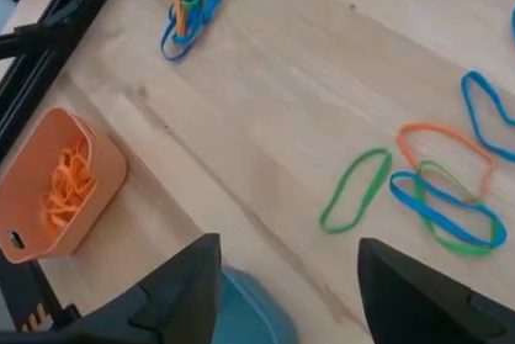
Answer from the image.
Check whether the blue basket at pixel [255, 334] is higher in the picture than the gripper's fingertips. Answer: no
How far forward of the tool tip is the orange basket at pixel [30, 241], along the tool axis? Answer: roughly 28.8cm
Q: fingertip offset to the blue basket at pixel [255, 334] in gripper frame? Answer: left: 1.0cm; down: 17.3cm; forward: 16.2cm
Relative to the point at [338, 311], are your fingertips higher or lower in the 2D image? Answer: higher
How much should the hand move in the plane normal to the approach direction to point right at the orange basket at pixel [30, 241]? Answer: left: 25.8cm; down: 15.8cm
